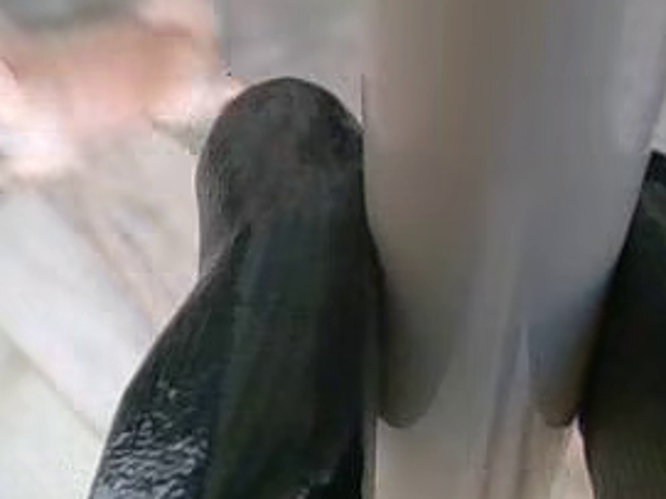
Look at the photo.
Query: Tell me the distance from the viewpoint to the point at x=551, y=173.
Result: 0.066 m
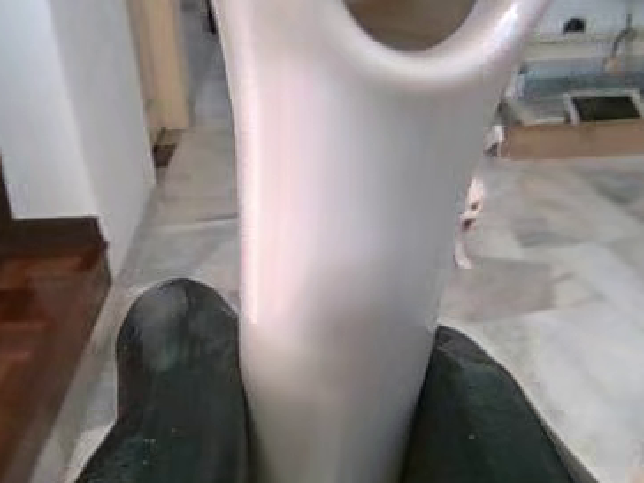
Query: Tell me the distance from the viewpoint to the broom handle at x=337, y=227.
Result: 0.064 m
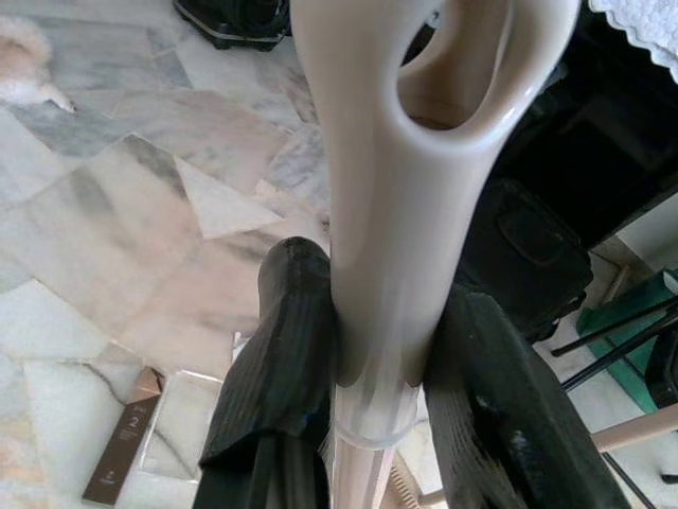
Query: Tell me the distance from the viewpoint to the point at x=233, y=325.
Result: 0.848 m
